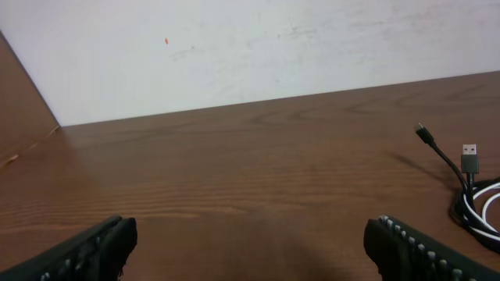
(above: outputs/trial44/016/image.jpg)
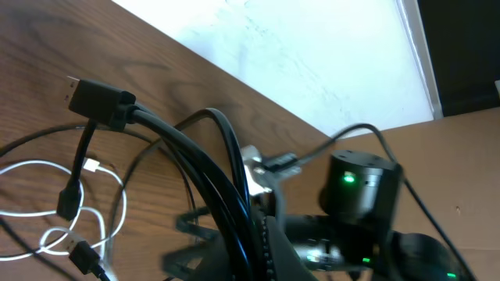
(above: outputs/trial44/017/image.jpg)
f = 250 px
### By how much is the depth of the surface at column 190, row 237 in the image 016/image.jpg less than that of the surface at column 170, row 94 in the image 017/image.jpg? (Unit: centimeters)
15.5 cm

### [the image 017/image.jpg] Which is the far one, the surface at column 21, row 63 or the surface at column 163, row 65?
the surface at column 163, row 65

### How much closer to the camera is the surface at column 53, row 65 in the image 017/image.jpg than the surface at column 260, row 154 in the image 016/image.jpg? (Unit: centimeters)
10.8 cm

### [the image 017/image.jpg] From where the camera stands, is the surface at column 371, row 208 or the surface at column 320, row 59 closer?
the surface at column 371, row 208

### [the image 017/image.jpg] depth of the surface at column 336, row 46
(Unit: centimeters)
50.8 cm

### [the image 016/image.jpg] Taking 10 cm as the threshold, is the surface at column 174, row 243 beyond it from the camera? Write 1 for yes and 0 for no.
1

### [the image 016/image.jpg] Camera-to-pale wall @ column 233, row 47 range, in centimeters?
55.3 cm

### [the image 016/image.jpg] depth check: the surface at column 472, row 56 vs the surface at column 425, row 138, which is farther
the surface at column 472, row 56

